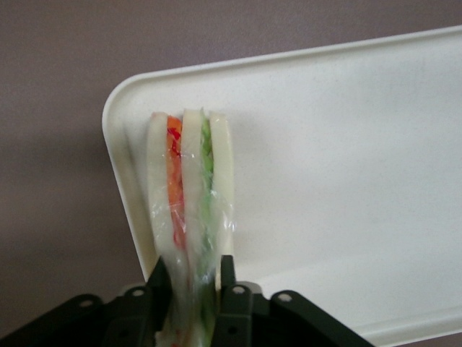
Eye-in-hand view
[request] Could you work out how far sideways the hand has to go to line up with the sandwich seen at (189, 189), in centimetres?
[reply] 1.1 left
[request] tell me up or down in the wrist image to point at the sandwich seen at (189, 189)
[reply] up
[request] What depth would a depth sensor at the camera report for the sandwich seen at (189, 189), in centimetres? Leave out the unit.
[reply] 14.7
